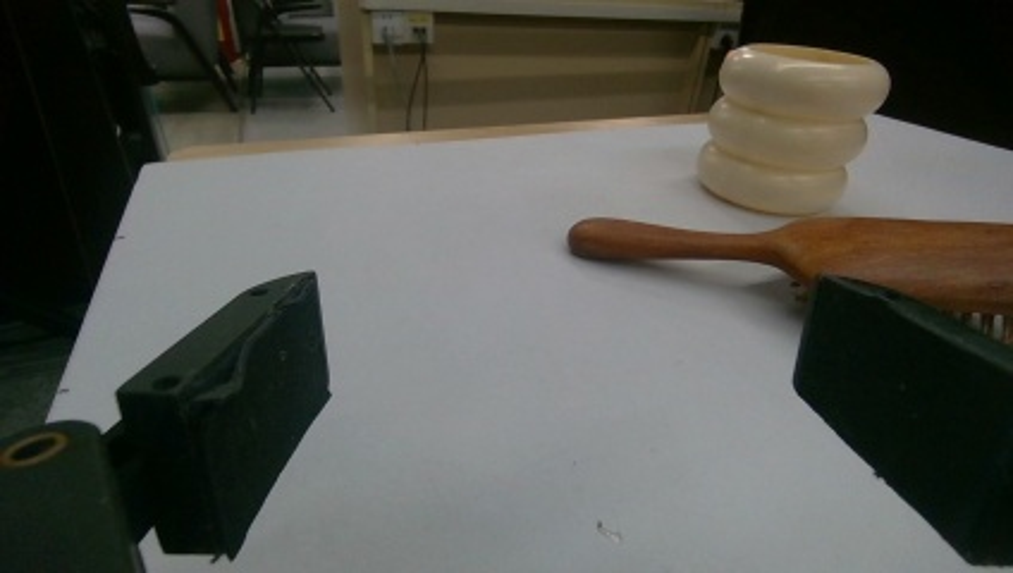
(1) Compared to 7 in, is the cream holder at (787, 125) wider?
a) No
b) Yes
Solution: a)
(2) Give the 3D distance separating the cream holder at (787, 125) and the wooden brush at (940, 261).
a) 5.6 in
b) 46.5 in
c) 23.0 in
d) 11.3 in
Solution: a)
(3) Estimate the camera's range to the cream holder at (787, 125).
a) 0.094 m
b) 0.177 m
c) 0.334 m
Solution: c)
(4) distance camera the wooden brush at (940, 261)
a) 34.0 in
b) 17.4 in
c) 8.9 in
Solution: c)
